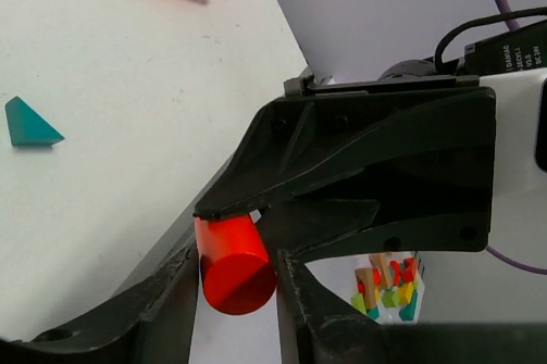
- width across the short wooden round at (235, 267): 2.2 cm
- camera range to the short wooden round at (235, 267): 13.2 cm
